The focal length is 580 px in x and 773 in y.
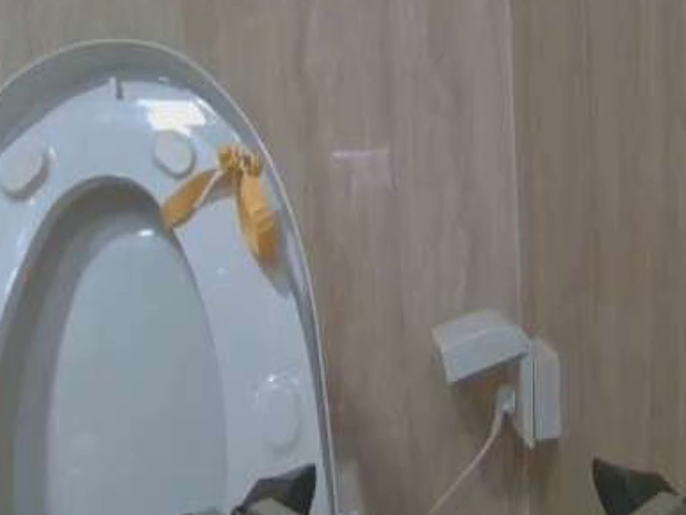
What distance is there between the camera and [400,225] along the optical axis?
82.5cm

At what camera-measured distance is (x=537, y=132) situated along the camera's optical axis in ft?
2.330

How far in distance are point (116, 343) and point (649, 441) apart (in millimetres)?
506

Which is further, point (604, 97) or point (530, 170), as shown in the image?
point (530, 170)

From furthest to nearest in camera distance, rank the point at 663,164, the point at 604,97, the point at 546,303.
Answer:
the point at 546,303, the point at 604,97, the point at 663,164

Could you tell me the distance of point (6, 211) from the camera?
573 mm

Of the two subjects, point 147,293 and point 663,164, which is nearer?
point 663,164

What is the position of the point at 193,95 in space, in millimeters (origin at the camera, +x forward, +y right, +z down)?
(610, -144, -119)

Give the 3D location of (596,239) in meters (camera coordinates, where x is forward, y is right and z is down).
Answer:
(0.562, 0.258, -0.014)

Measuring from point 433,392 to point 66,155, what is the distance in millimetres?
497

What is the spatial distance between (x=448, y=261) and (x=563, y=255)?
20.2cm

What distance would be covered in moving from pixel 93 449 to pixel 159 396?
6.9cm

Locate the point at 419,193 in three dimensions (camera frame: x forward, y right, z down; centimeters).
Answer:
(82.2, 11.0, -6.8)

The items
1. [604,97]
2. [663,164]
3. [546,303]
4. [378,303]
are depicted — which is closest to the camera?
[663,164]

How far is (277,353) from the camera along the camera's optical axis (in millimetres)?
513

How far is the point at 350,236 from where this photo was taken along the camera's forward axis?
83.2cm

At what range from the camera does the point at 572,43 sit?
60.3 centimetres

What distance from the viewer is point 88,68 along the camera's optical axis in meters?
0.628

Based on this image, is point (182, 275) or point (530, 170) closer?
point (182, 275)

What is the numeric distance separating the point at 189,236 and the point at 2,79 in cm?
46.1

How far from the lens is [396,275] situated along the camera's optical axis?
2.708ft

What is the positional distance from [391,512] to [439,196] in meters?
0.347

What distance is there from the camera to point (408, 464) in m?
0.817
